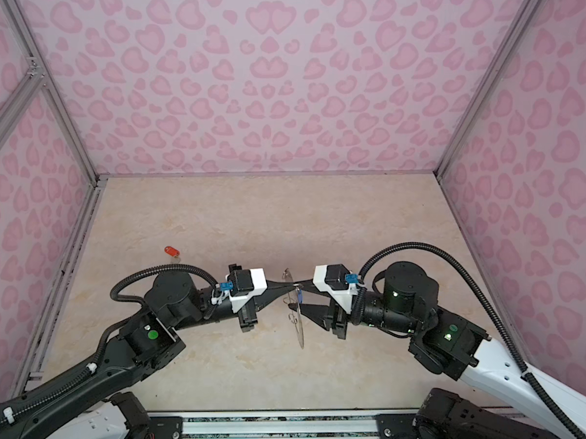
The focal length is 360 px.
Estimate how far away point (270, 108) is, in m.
1.075
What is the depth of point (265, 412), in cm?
77.6
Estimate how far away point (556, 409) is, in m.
0.432
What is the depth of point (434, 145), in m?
1.179
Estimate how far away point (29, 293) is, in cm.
93.7
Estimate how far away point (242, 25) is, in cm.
89.7
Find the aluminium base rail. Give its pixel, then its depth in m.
(336, 437), 0.761 m
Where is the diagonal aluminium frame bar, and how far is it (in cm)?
(32, 80), 90.0 cm
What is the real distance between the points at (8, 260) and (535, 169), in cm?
127.3
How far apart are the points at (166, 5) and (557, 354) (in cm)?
120.4
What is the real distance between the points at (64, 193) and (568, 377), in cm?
136.0
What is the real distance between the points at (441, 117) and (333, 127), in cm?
31.9
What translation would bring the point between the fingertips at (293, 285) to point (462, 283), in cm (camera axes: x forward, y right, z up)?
-8.3, 23.1, 2.1
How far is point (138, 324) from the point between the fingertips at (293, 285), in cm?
25.3
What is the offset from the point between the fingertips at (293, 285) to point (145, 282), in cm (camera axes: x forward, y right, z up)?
-14.9, -20.3, 3.7
